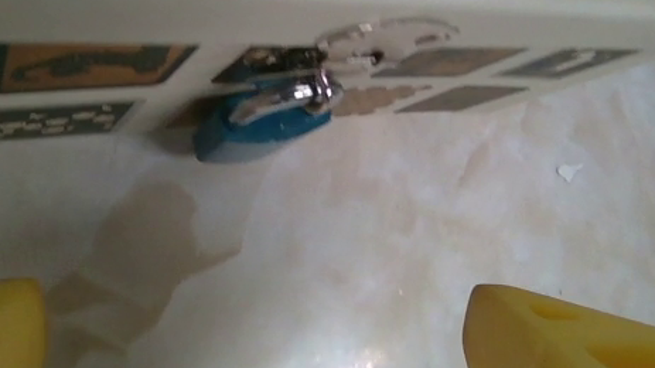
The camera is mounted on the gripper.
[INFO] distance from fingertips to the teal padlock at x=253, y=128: 36mm.
